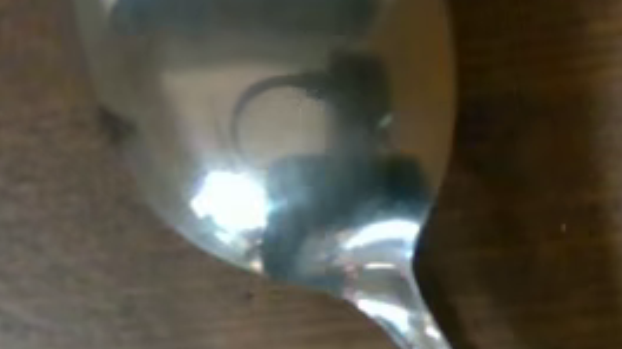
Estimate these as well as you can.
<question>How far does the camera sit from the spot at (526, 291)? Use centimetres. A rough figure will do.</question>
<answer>9 centimetres</answer>
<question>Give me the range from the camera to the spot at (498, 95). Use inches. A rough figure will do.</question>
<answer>3 inches</answer>
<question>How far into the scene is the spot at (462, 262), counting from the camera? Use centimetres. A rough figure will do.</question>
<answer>9 centimetres</answer>
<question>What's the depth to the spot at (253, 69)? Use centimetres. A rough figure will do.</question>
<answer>8 centimetres</answer>
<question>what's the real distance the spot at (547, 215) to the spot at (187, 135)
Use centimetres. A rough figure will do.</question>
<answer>4 centimetres</answer>
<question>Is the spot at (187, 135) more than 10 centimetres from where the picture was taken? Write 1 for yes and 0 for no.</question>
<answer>0</answer>
